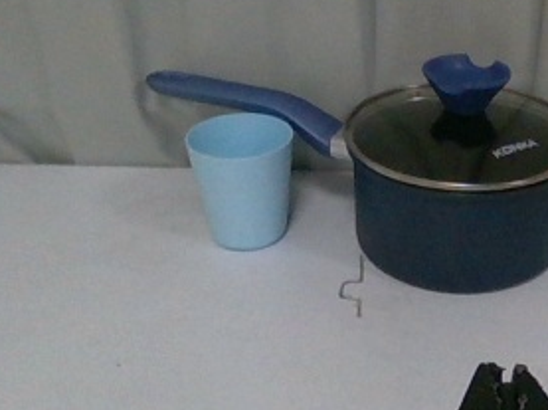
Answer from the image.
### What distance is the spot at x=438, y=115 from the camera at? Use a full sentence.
The camera depth at the spot at x=438, y=115 is 55.6 cm.

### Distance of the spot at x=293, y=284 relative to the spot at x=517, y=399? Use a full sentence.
The spot at x=517, y=399 and the spot at x=293, y=284 are 48.3 cm apart.

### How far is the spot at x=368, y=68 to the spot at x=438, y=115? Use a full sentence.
The spot at x=368, y=68 and the spot at x=438, y=115 are 8.7 cm apart.

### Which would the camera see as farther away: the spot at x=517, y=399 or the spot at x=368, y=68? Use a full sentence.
In this photo, of the spot at x=517, y=399 and the spot at x=368, y=68, the more distant one is the spot at x=368, y=68.

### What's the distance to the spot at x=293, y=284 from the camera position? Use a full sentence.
The estimated depth of the spot at x=293, y=284 from the camera is 56.8 cm.

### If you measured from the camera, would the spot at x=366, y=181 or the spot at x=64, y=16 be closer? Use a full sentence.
Looking at the spot at x=366, y=181 and the spot at x=64, y=16, the camera sits closer to the spot at x=366, y=181.

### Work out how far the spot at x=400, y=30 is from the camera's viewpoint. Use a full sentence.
From the lens, the spot at x=400, y=30 is about 59.1 cm away.

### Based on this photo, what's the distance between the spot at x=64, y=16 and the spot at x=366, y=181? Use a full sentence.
Measured in 3D, the distance from the spot at x=64, y=16 to the spot at x=366, y=181 is 27.1 cm.

